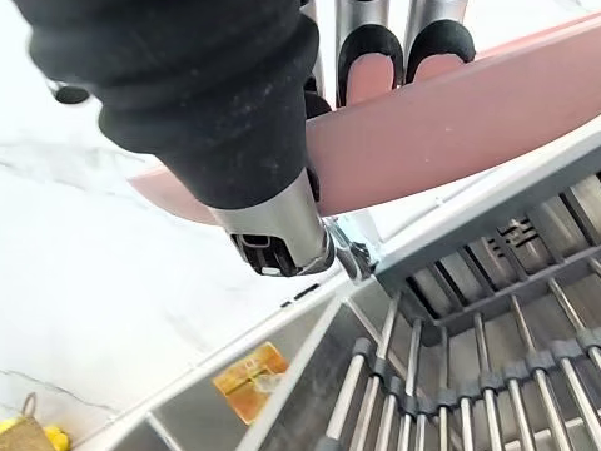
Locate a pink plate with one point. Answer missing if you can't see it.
488,119
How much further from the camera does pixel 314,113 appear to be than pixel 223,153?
Along the optical axis, pixel 314,113 is offset behind pixel 223,153 by 3.8 centimetres.
